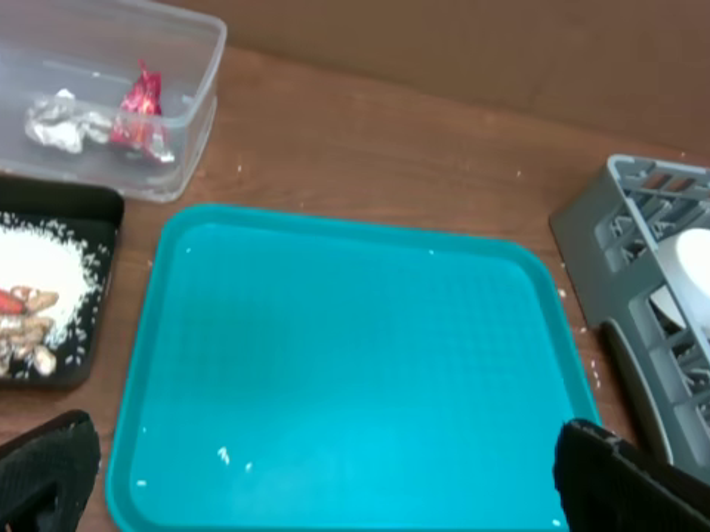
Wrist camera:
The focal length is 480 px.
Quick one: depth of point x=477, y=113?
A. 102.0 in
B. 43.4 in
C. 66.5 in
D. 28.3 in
D
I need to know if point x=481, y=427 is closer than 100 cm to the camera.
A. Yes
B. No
A
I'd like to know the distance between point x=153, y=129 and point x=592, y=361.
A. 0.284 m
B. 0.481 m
B
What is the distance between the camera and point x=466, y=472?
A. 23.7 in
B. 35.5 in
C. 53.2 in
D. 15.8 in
D
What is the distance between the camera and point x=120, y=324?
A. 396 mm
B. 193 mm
A
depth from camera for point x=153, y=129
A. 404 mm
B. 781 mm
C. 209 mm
A
